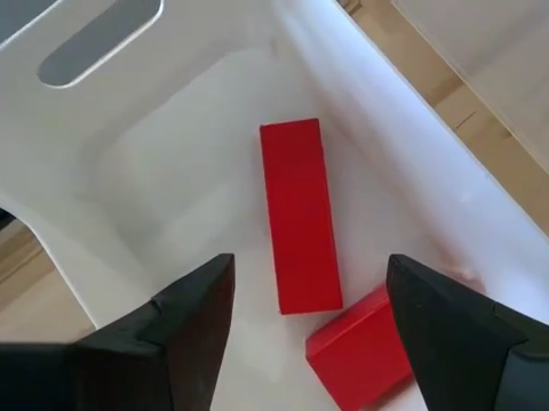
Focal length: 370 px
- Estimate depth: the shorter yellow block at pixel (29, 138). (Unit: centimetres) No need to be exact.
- not in this picture
- Give me the depth of point (60, 136). (Unit: centimetres) No need to be exact.
- 17 centimetres
- what depth is point (446, 158) at
(Unit: centimetres) No need to be exact.
- 12 centimetres
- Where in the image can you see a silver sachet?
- not in this picture
